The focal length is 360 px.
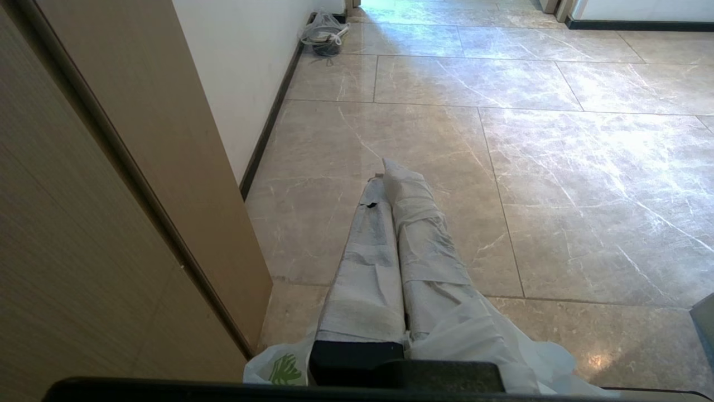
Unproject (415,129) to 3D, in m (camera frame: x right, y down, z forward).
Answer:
(0.212, -0.277, 1.318)

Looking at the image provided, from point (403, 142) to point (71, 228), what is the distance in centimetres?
111.1

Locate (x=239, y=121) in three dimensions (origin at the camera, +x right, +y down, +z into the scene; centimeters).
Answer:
(-34.4, -24.6, 105.2)

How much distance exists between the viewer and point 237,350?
22.88 inches

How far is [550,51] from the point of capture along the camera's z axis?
1732 mm

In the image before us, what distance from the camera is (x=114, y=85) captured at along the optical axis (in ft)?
1.111

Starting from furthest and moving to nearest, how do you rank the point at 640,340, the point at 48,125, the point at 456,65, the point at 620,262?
the point at 456,65
the point at 620,262
the point at 640,340
the point at 48,125

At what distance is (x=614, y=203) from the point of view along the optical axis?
1.063 m

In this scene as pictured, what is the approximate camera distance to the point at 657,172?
3.787ft

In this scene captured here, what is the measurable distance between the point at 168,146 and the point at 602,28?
2267mm

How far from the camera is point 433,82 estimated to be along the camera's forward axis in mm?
1542

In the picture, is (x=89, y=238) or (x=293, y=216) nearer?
(x=89, y=238)

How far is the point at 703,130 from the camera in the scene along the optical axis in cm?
129.9

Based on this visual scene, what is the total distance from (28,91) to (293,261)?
758 millimetres

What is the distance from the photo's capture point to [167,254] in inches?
14.20

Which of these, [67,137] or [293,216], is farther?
[293,216]

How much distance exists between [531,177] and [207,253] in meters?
0.999

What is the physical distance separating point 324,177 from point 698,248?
1051mm

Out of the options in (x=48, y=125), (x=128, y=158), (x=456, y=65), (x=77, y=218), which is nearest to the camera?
(x=48, y=125)

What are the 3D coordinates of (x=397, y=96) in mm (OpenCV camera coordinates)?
(164, -446, 1471)

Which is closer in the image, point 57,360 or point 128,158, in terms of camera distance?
point 57,360

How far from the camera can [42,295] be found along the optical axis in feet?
0.731

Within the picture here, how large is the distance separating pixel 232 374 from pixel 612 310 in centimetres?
83.9
